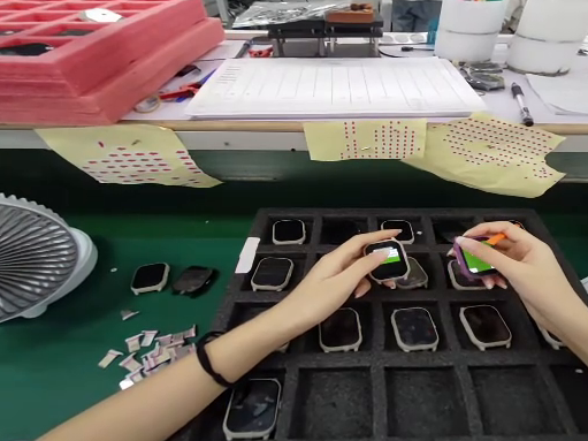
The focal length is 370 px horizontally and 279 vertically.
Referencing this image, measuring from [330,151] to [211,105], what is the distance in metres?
0.137

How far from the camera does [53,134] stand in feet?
1.363

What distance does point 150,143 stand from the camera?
41.1cm

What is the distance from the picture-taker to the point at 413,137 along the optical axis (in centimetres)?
35.0

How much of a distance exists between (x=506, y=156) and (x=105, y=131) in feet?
1.368

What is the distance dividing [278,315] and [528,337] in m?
0.231

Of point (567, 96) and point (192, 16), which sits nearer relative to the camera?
point (567, 96)

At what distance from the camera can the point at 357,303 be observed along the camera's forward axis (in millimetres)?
378

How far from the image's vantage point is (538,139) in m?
0.329

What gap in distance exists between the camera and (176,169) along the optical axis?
1.463ft

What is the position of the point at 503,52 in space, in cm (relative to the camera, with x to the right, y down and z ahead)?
(31.9, -34.2, 47.3)

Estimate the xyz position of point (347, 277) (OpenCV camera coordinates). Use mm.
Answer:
(46, 62, 312)

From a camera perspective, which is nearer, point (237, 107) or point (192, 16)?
point (237, 107)

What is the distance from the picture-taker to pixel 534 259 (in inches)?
11.22

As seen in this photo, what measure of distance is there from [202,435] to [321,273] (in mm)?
166

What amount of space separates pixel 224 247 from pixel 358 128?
30.6 centimetres

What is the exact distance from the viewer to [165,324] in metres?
0.473

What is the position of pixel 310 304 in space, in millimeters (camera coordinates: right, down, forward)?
(16, 86, 307)

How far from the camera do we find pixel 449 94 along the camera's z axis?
0.361 metres

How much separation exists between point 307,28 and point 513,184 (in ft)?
1.303
